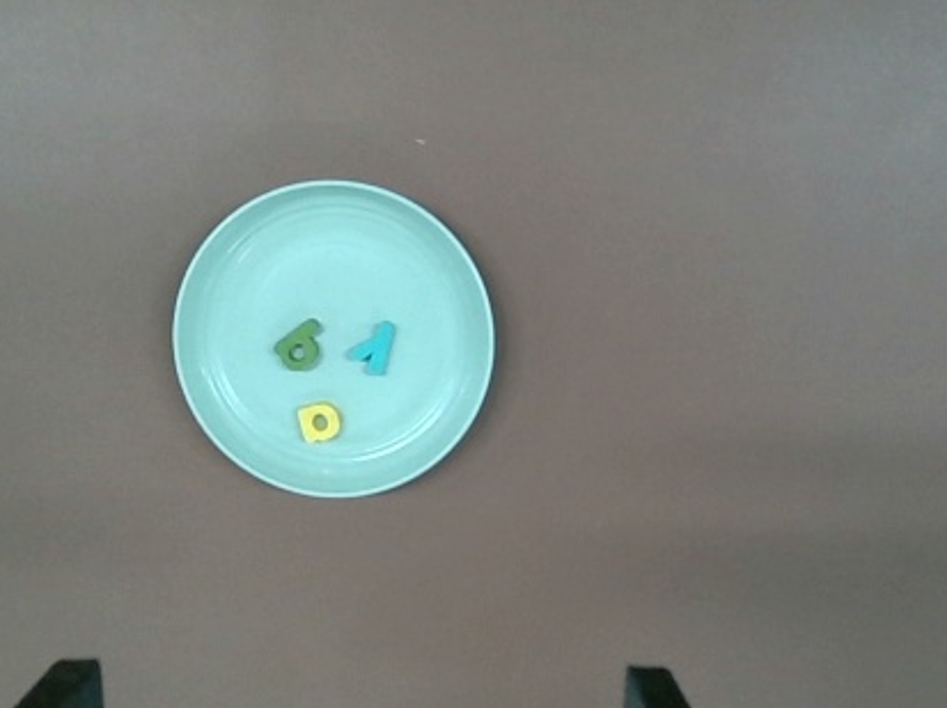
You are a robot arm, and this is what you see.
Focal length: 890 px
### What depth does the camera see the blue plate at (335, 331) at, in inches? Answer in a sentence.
Seen from the camera, the blue plate at (335, 331) lies at a depth of 22.3 inches.

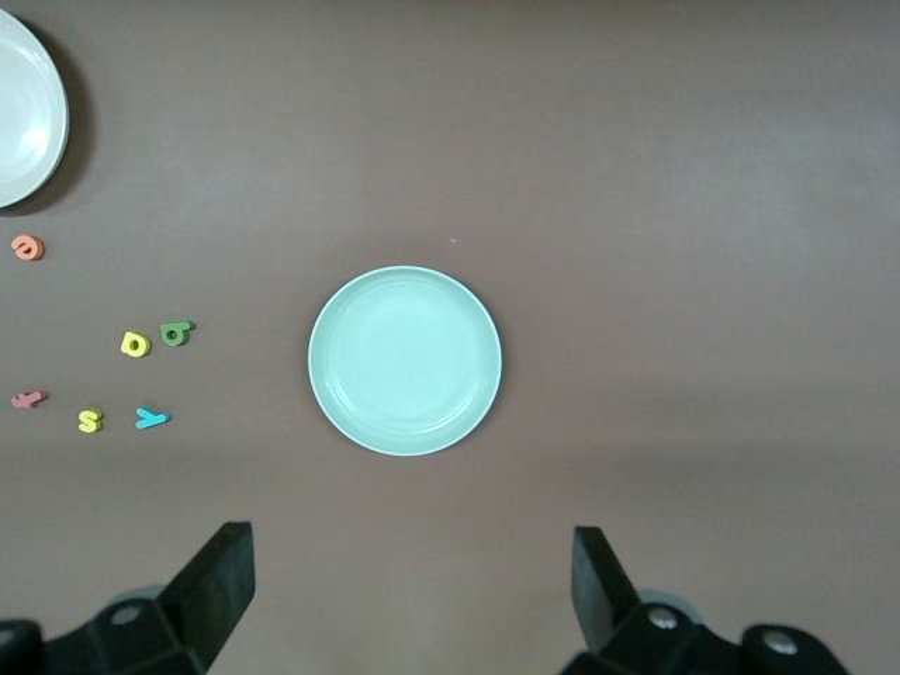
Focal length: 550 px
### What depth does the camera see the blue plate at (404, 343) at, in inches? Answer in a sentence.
Seen from the camera, the blue plate lies at a depth of 22.7 inches.

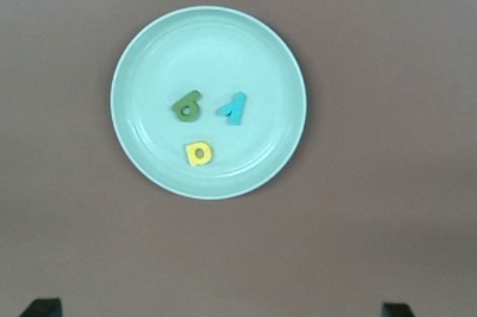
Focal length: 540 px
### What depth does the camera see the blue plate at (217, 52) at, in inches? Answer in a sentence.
Seen from the camera, the blue plate lies at a depth of 21.9 inches.

